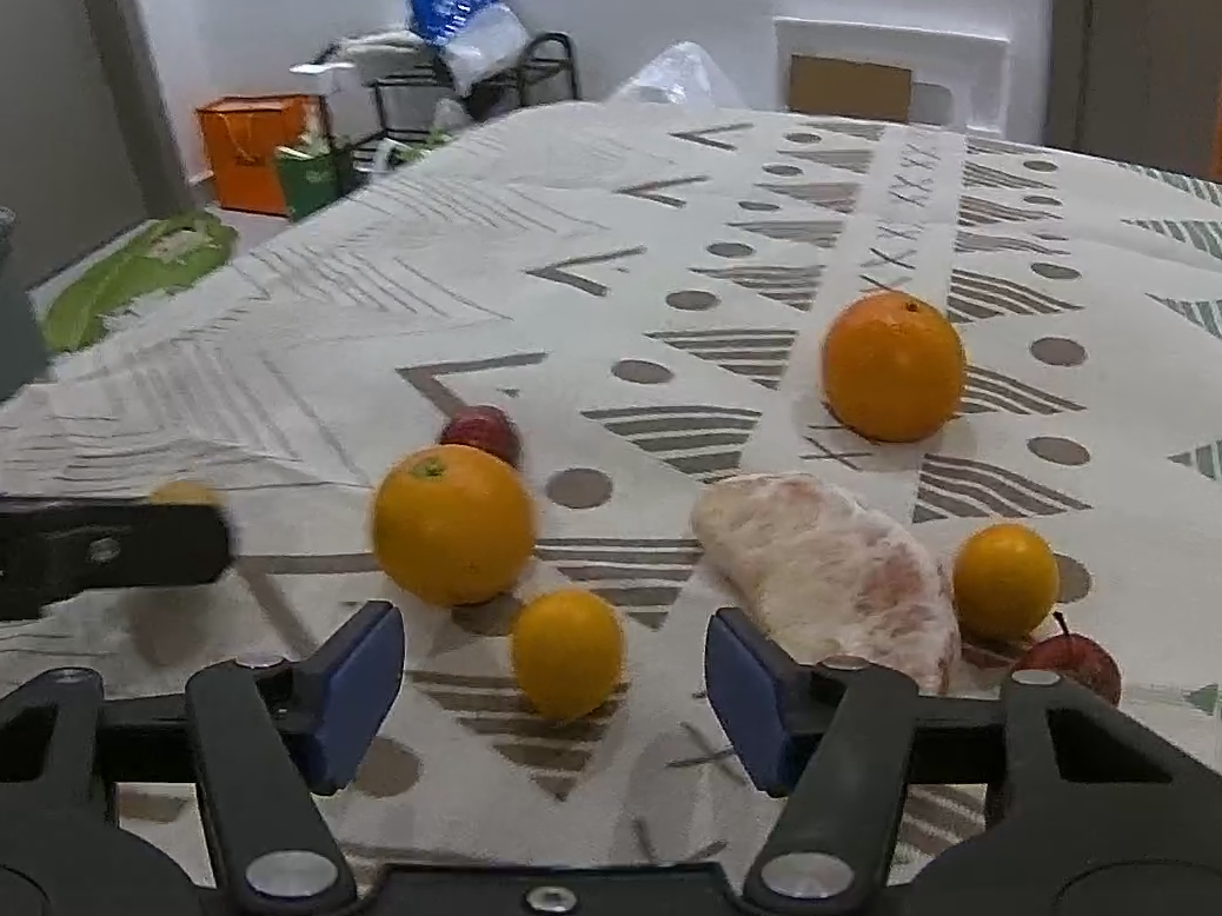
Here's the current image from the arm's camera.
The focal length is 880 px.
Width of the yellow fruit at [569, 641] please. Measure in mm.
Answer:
23
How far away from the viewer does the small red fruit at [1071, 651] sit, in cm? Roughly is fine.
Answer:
15
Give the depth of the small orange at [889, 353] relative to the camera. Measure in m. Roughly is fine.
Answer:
0.22
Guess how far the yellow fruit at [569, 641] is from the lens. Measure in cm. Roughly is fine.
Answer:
17
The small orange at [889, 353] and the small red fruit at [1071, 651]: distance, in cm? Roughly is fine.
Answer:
10
